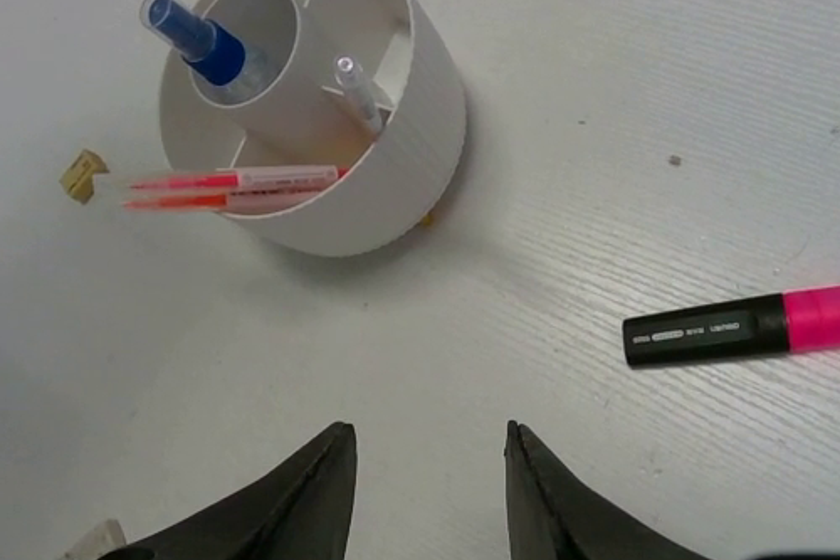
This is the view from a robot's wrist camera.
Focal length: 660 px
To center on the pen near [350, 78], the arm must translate left.
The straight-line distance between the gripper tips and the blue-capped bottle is 22 cm.
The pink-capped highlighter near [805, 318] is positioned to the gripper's right.
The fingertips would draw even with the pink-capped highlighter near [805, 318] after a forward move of 12 cm.
